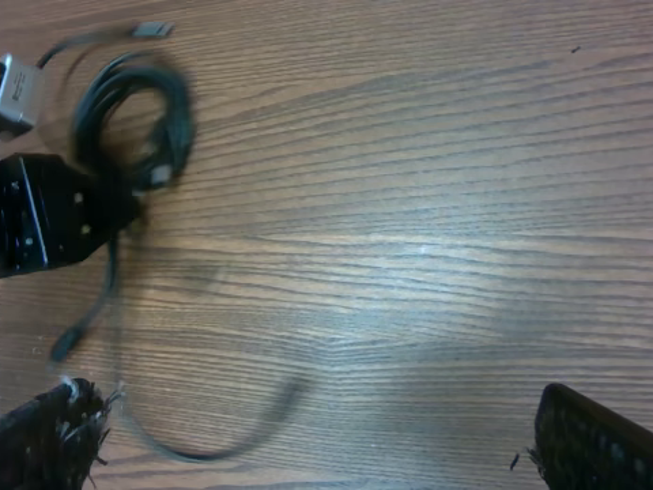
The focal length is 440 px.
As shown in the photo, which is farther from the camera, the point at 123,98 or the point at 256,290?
the point at 123,98

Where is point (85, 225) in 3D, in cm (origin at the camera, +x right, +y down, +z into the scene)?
(-16.3, -1.3, 29.5)

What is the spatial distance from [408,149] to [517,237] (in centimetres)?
9.6

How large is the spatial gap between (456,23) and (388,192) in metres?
0.136

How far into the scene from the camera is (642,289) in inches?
10.63

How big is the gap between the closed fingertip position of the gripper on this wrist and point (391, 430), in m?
0.221

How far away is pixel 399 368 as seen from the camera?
29.7 cm

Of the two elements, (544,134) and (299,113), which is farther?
(299,113)

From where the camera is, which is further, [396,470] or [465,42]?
[465,42]

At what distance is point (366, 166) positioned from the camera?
323 mm

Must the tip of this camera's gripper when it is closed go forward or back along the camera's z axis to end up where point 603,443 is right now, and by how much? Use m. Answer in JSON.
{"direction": "back", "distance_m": 0.021}

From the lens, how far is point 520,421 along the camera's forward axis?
10.83 inches

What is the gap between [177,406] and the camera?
0.330m

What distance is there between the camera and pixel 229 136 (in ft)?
1.162

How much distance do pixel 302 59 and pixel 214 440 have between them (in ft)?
0.977

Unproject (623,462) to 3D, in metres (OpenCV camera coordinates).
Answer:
(0.047, 0.034, 0.070)

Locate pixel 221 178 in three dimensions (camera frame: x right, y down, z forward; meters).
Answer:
(-0.084, -0.052, 0.350)

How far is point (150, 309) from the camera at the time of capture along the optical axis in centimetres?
34.7

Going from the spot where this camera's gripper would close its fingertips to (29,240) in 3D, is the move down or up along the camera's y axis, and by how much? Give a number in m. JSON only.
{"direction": "up", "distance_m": 0.037}

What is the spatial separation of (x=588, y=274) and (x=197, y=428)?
28.9cm

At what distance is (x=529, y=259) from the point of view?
288mm

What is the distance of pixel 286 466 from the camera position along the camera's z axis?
30.5 centimetres

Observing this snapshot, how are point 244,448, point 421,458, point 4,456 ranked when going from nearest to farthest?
point 4,456
point 421,458
point 244,448

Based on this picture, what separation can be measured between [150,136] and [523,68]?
11.65 inches

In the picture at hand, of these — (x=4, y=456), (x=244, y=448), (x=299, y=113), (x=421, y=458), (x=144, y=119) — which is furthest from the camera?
(x=144, y=119)

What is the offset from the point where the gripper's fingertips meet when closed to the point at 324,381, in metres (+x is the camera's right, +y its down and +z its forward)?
(-0.001, 0.061, 0.212)

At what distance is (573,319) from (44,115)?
1.530 feet
